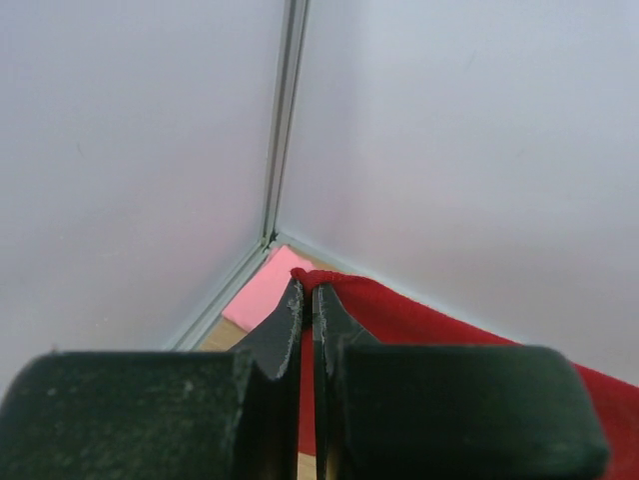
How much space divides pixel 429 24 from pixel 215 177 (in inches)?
14.89

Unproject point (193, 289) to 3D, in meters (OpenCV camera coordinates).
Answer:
(-0.230, 0.085, 0.708)

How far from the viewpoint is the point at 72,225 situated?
0.391 m

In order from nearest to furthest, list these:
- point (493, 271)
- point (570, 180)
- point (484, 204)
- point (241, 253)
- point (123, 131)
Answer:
point (123, 131)
point (570, 180)
point (484, 204)
point (493, 271)
point (241, 253)

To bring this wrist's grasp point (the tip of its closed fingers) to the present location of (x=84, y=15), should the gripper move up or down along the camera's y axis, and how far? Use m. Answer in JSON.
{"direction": "up", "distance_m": 0.198}

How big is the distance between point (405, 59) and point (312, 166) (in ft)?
0.885

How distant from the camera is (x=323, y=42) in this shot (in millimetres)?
611

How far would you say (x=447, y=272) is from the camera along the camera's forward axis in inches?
30.78

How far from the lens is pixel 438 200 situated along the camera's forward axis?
2.273ft

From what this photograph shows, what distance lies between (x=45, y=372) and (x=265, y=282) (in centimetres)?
75.8

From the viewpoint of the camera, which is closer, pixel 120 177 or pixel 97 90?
pixel 97 90

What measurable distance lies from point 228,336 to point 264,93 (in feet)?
1.399

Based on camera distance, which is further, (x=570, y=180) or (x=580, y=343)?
(x=580, y=343)

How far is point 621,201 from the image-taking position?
1.852 feet

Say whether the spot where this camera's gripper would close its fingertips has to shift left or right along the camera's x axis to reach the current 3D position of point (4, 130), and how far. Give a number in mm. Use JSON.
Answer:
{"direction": "left", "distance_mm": 234}

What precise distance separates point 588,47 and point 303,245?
24.43 inches

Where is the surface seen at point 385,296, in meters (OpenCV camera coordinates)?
(0.027, 0.022, 0.161)

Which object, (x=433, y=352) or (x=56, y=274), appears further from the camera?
(x=56, y=274)

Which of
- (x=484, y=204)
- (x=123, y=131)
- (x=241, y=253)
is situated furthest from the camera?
(x=241, y=253)

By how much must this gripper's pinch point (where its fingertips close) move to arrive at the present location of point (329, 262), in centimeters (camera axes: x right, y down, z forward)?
(2.5, 2.8, 73.9)

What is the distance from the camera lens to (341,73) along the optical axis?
2.066 ft

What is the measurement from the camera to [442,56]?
55.1cm

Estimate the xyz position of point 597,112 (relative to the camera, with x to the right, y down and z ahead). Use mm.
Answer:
(367, -171, 513)

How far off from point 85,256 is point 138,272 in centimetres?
10.7

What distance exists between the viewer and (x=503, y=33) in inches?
19.83

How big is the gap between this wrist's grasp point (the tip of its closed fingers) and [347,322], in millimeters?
48

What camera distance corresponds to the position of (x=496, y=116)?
56.9 centimetres
